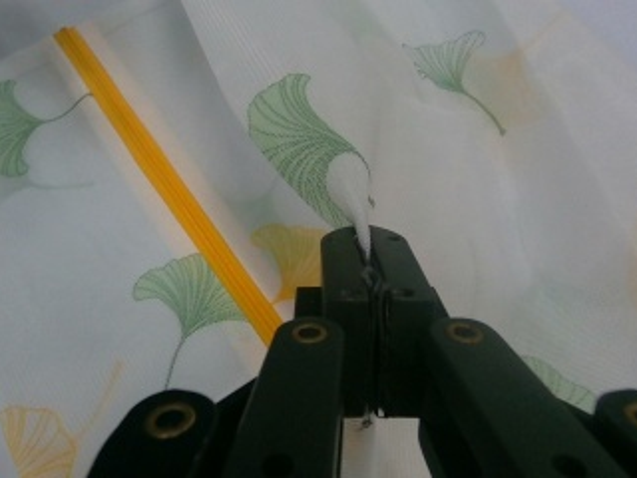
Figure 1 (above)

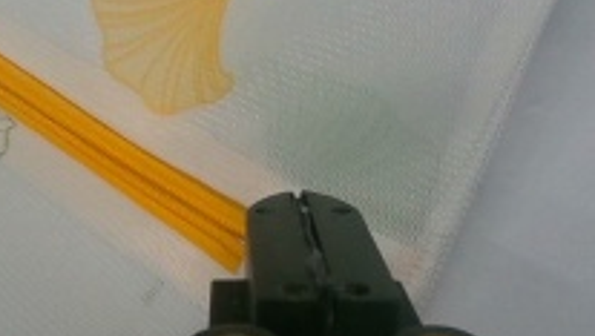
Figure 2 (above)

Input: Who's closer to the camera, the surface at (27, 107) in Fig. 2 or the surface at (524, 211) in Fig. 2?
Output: surface at (524, 211) in Fig. 2
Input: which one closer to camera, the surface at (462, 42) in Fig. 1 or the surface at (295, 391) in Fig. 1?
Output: surface at (295, 391) in Fig. 1
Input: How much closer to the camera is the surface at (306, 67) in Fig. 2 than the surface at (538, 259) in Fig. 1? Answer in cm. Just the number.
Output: 5
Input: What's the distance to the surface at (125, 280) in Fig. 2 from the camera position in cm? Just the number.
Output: 10
